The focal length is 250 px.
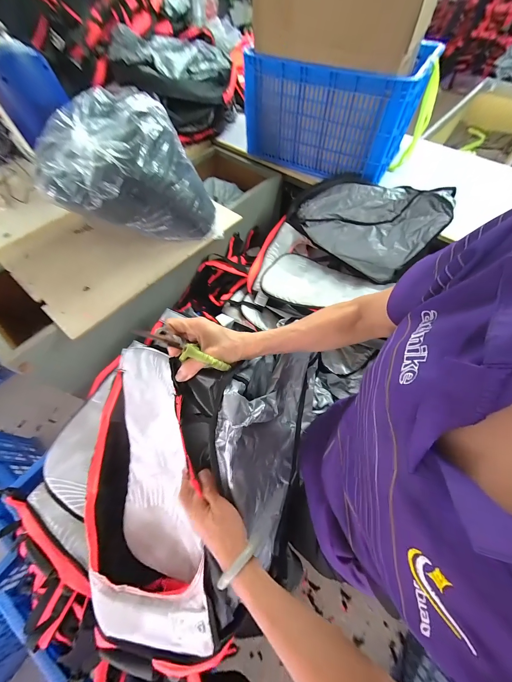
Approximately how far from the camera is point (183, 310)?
0.969 metres

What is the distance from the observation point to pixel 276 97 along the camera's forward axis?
2.876ft

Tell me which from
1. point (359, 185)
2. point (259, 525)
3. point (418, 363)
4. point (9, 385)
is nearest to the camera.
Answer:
point (418, 363)

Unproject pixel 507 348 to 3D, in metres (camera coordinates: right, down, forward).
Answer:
(0.143, 0.004, 0.140)

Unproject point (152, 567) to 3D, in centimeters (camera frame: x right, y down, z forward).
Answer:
(-21.2, 46.2, 50.3)

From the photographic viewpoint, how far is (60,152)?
651mm

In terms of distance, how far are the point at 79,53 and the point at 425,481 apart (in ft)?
5.413

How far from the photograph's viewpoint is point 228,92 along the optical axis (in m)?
1.055

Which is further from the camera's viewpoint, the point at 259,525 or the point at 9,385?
the point at 9,385

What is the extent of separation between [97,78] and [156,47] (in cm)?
26.4

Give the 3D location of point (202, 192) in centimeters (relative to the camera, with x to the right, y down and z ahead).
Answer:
(-17.3, -48.2, 79.9)

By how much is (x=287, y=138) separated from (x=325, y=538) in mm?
1230

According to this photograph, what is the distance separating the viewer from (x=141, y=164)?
2.040ft

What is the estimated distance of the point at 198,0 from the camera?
1.115 meters

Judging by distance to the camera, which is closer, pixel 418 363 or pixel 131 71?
pixel 418 363

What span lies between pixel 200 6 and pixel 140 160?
1225mm

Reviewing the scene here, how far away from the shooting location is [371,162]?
2.825 feet

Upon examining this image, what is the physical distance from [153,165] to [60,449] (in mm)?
828

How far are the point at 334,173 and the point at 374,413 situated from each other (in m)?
1.042

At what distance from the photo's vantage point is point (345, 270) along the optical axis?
3.191 ft

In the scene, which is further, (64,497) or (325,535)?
(64,497)

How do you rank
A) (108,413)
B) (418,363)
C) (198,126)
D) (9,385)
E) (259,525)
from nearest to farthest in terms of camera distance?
(418,363) < (259,525) < (108,413) < (198,126) < (9,385)

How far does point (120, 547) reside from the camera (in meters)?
0.522
